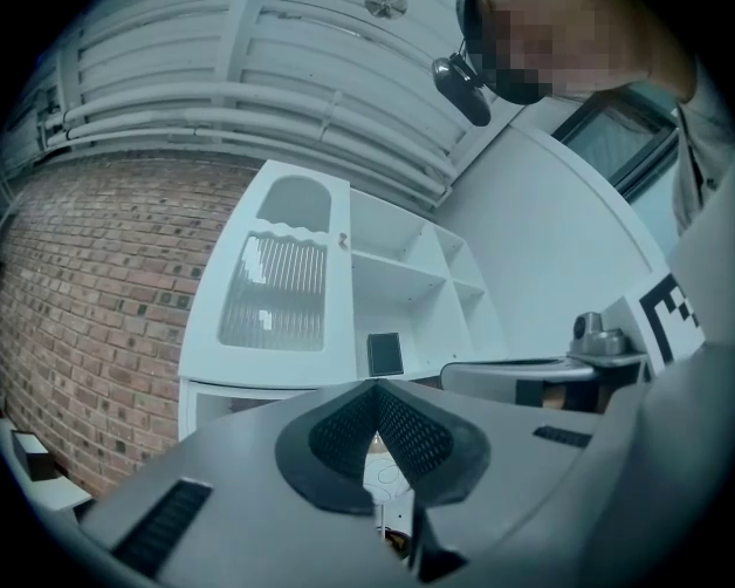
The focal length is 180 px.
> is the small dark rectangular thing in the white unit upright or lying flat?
upright
> Tell me whether the point at x=277, y=288 is closer to the camera than pixel x=483, y=186.
yep
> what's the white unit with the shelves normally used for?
It's used for storing or displaying things.
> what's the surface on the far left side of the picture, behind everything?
a brick wall
> Is it pixel x=242, y=241 or pixel x=350, y=134 that's farther from the camera?
pixel x=350, y=134
